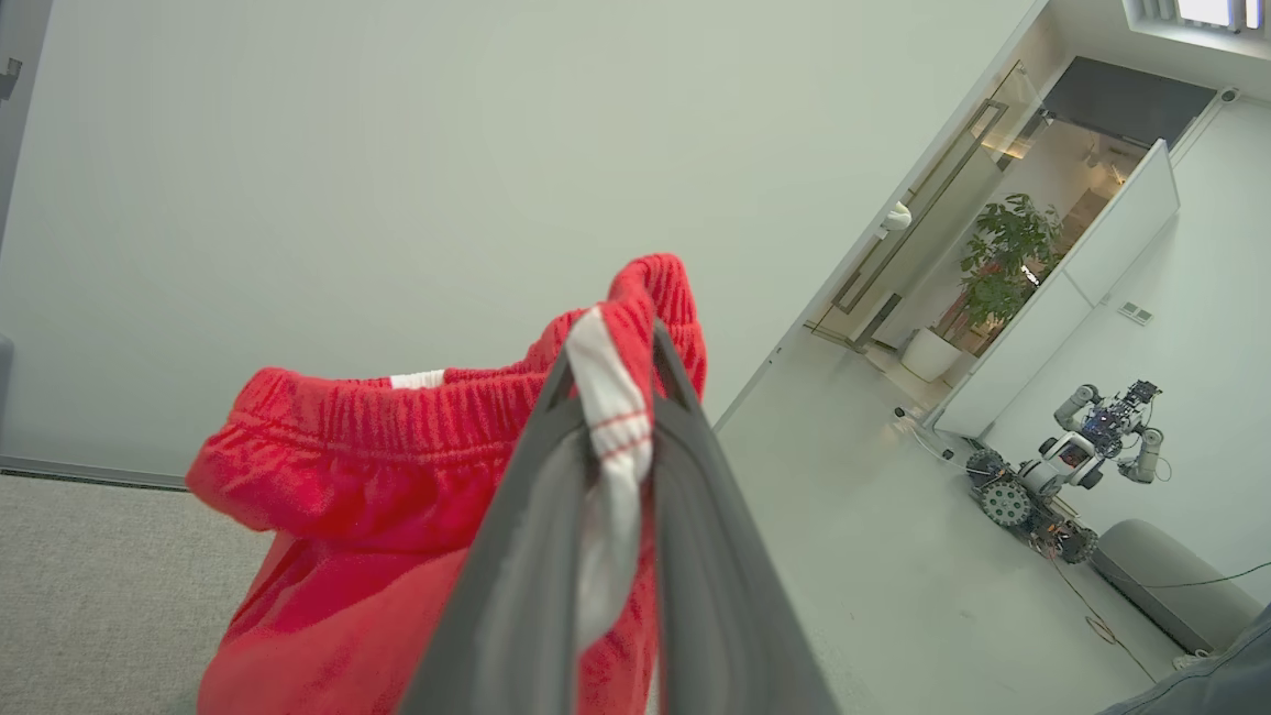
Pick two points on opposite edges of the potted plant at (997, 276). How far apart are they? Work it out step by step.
Actual size ≈ 132.0 cm
Opposite edges: (948, 369), (1035, 207)
Apparent size = sqrt((1035 - 948)^2 + (369 - 207)^2) = 184 px
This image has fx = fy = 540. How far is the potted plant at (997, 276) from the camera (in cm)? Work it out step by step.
Distance from the camera = focal length * actual size / apparent size = 540 * 132.0 / 184 = 387.4 cm
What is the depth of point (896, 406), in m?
3.572
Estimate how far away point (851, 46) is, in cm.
64.6
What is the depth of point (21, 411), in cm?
50.3
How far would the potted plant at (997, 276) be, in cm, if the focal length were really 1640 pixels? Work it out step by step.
Distance from the camera = focal length * actual size / apparent size = 1640 * 132.0 / 184 = 1176.5 cm
